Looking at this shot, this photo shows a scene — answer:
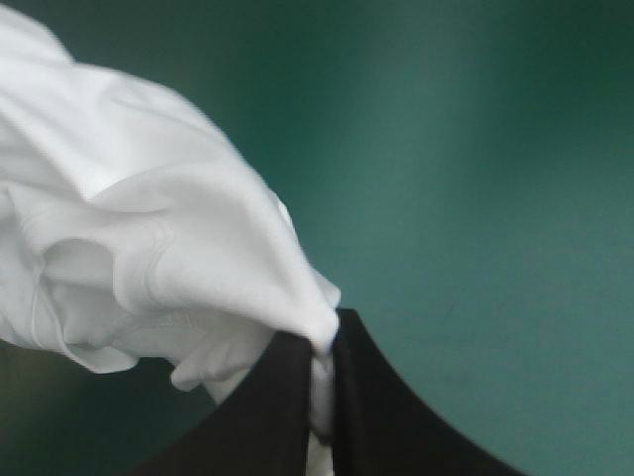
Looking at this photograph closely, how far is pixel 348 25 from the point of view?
47.1 cm

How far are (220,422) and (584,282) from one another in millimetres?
385

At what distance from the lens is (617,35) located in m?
0.466

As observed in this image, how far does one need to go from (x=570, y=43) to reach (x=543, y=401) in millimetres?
323

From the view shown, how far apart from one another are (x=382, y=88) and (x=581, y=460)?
0.327 m

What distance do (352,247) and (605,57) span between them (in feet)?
0.989

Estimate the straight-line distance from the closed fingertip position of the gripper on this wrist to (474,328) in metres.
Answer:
0.282

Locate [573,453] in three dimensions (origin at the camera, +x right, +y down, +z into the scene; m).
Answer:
(0.179, 0.166, 0.343)

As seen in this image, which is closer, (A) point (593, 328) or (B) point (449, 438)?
(B) point (449, 438)

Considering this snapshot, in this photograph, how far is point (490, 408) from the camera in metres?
0.353

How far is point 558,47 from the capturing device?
0.461m

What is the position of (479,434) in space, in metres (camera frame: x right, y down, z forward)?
(0.115, 0.154, 0.347)

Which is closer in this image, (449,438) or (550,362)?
(449,438)

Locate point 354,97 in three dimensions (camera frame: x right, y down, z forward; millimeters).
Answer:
(35, -106, 442)

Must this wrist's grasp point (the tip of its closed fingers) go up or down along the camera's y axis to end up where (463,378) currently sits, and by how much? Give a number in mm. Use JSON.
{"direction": "down", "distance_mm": 87}

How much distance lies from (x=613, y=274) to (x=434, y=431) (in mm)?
384

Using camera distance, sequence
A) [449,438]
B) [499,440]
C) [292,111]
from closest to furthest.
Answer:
[449,438] < [499,440] < [292,111]

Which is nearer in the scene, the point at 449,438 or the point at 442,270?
the point at 449,438

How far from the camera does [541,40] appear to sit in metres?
0.464

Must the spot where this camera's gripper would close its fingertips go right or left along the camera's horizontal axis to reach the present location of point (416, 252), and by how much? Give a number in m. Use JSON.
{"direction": "right", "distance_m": 0.079}

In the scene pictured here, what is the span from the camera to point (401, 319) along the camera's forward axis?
0.373 meters

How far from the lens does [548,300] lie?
1.246 ft

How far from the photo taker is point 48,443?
34.1cm

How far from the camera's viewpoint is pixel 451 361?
364mm

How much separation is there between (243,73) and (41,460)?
0.341 metres

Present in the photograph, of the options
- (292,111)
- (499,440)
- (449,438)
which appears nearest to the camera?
(449,438)

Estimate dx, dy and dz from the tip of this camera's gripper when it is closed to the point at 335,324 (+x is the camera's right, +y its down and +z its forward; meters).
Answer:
(0.003, -0.008, -0.015)
